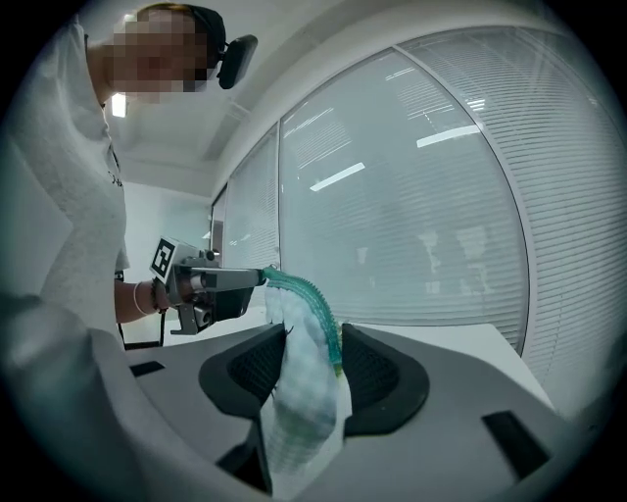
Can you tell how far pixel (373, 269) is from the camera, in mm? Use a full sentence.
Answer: The z-distance from the camera to pixel (373, 269) is 537 mm.
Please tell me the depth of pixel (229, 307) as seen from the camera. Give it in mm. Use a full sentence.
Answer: Pixel (229, 307) sits 225 mm from the camera.
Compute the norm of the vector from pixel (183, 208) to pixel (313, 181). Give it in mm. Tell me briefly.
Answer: Straight-line distance, pixel (183, 208) to pixel (313, 181): 2479 mm.
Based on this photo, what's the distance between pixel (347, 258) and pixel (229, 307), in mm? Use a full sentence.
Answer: Pixel (347, 258) and pixel (229, 307) are 481 mm apart.
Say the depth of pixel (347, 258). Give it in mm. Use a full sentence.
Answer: The image puts pixel (347, 258) at a depth of 609 mm.
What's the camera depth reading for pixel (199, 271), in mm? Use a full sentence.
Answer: The z-distance from the camera to pixel (199, 271) is 177 mm.
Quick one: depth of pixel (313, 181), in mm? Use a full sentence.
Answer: Looking through the camera, pixel (313, 181) is about 751 mm away.
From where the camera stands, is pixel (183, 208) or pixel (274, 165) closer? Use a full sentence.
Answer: Depth-wise, of pixel (183, 208) and pixel (274, 165), the nearer is pixel (274, 165).
